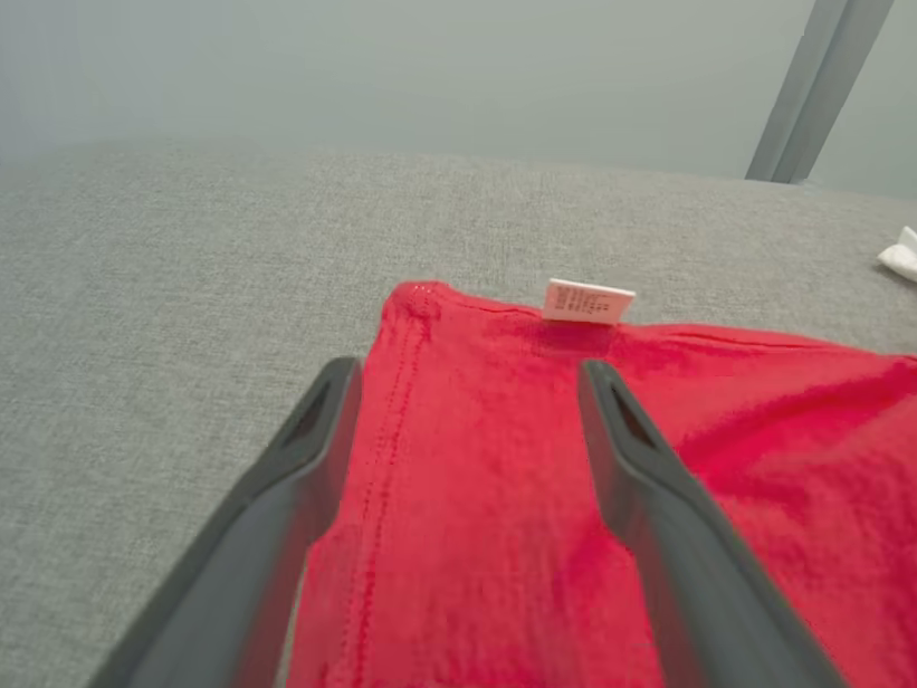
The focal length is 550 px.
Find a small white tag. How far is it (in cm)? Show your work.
Pixel: (589, 301)
Edge pixels: (544, 297), (626, 311)
Span in pixels = √((626 − 544)² + (311 − 297)²) = 83 px
Real span ≈ 2.9 cm
Distance from the camera = focal length × real span ÷ span in pixels = 550 × 2.9 ÷ 83 = 19.2 cm
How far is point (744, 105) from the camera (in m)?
0.569
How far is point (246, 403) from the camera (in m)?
0.176
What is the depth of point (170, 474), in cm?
15.6
